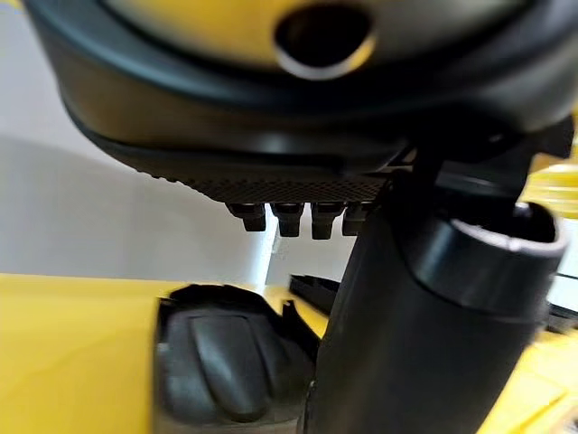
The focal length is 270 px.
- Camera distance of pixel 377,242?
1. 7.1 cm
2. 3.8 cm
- 1
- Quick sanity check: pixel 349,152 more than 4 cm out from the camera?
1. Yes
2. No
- 1
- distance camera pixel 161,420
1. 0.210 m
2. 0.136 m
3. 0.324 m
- 2
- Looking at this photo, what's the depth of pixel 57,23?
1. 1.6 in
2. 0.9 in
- 1
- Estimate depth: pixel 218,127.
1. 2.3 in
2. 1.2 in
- 1
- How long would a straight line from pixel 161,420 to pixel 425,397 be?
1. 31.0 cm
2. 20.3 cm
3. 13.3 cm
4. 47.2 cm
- 3
